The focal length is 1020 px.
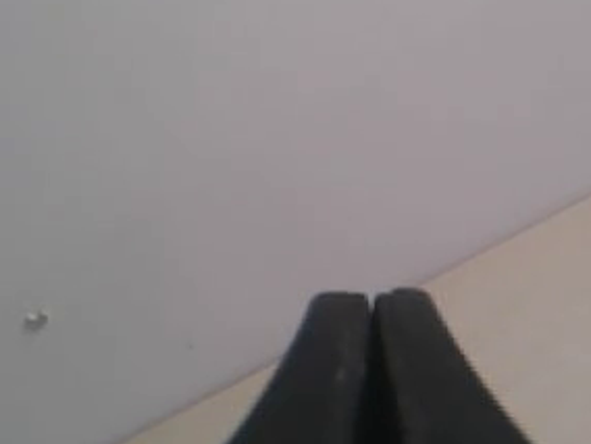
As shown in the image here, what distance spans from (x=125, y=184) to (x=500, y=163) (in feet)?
0.873

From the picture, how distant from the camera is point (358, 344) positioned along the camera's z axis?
10.4 centimetres

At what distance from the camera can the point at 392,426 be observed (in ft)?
0.315

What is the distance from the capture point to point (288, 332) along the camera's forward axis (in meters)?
0.805

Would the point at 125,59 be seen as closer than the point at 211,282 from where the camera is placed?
Yes

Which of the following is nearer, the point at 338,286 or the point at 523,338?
the point at 523,338

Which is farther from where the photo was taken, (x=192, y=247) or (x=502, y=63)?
(x=192, y=247)

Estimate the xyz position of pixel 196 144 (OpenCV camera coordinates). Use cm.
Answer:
(-6.9, -5.4, 72.1)

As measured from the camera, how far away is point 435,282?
755 mm

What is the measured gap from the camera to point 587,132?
0.693 metres

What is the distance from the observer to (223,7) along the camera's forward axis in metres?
0.662

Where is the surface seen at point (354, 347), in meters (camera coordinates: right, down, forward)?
(0.006, 0.012, 0.103)

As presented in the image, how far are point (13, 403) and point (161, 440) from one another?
125 mm

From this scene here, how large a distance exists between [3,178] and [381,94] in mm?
277

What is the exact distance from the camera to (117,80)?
2.288 feet

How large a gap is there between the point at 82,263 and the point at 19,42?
0.179 metres

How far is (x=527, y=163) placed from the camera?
0.710m

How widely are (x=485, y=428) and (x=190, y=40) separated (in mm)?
610

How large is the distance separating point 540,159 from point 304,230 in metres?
0.177

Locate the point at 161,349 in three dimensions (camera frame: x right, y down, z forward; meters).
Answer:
(-0.103, 0.096, 0.823)

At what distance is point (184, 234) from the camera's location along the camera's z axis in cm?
76.3
